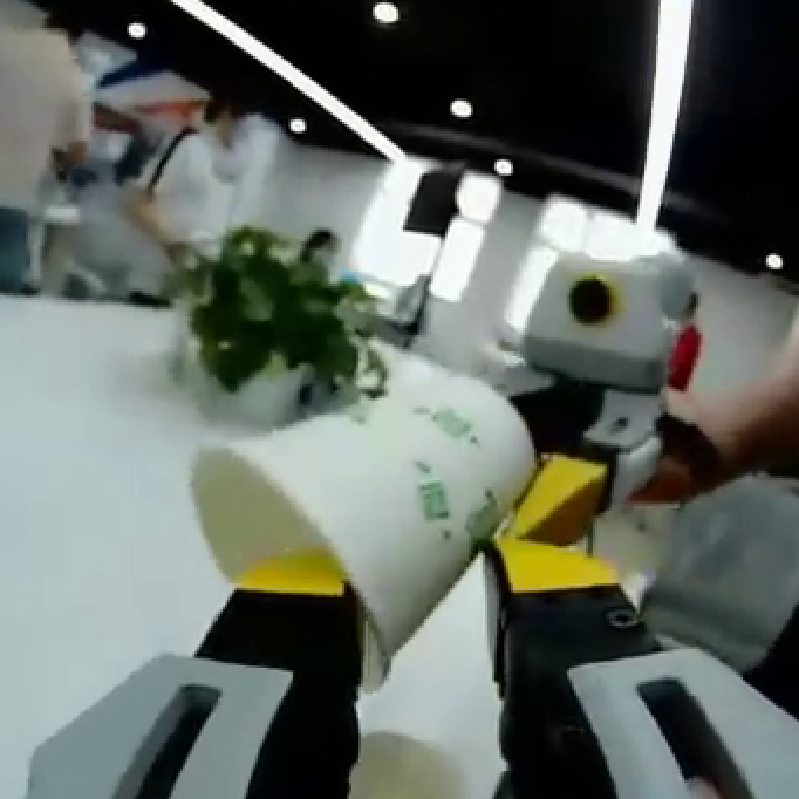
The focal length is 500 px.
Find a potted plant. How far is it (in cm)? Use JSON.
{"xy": [277, 326], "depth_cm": 72.9}
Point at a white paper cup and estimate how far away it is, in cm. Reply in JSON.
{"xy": [397, 483], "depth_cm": 10.7}
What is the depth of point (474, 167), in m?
5.77
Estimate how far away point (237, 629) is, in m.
0.07
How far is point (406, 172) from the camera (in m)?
5.87
